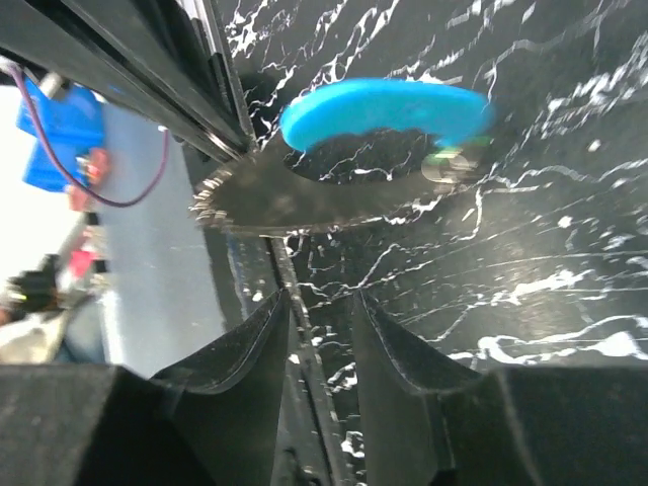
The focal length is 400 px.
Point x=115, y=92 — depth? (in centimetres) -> 13.6 cm
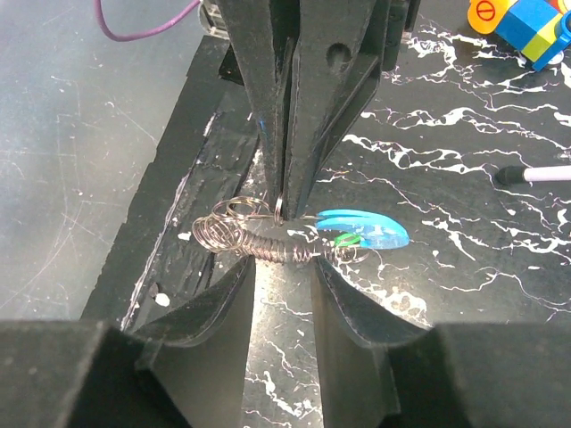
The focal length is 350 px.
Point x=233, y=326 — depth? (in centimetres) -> 8.8 cm
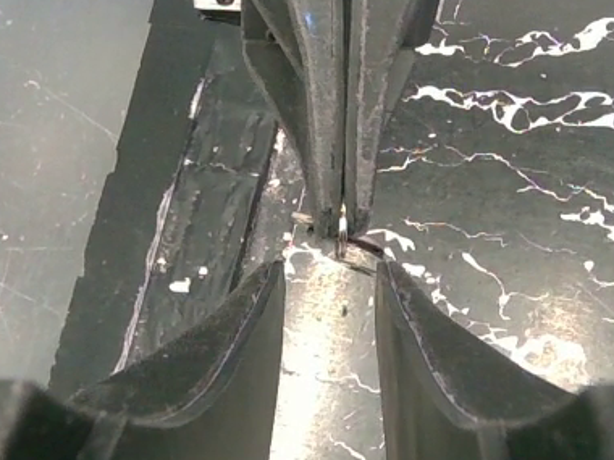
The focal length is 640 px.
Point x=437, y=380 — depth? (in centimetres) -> 7.9 cm
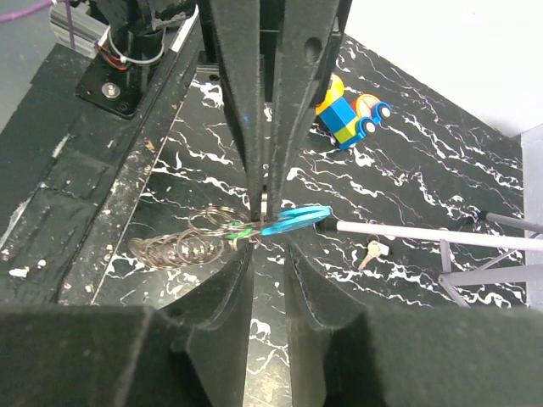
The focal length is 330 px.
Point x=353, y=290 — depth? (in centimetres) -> 47.6 cm
